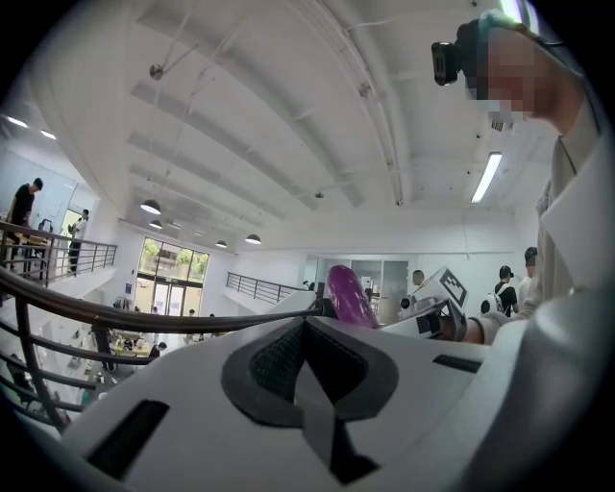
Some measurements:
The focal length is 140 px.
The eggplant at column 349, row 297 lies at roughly 18 centimeters from the camera.
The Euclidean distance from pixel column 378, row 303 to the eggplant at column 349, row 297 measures 563 centimeters.
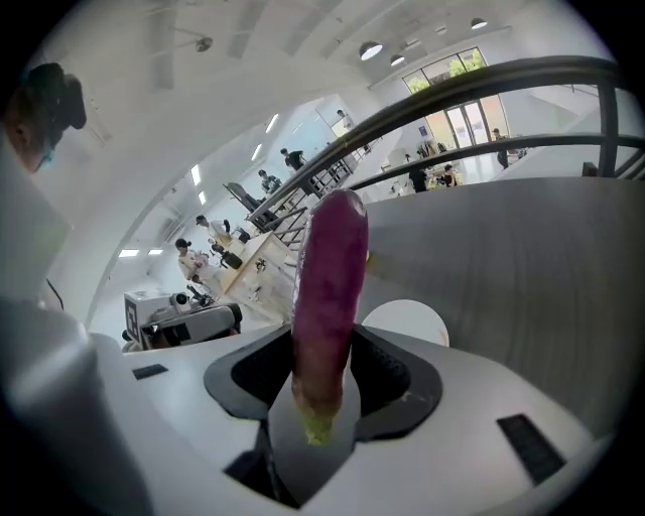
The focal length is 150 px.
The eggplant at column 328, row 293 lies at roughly 8 centimeters from the camera.
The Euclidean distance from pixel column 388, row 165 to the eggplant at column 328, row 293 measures 862 centimeters.
